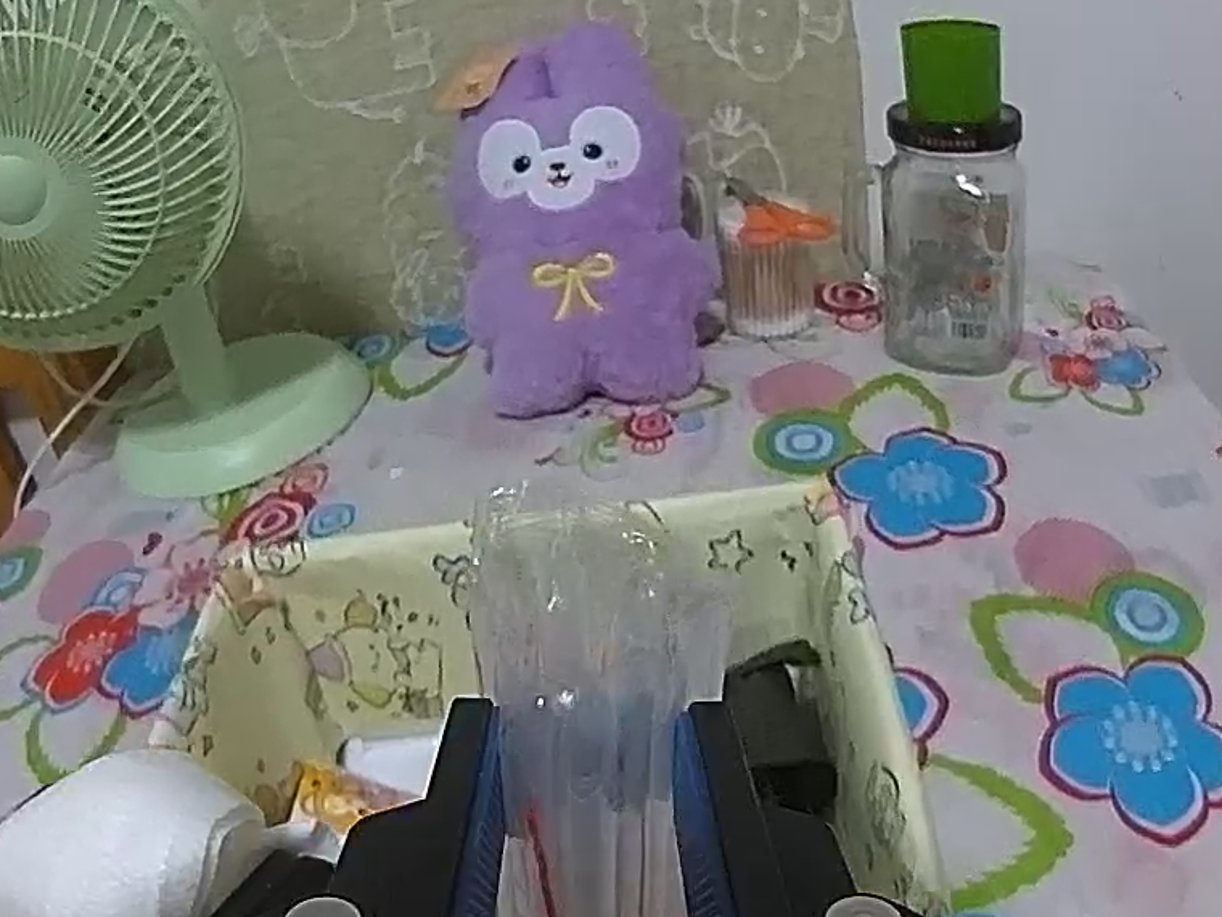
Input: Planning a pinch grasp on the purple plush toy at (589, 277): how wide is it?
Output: 11.9 centimeters
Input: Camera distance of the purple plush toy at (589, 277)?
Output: 51.0 centimeters
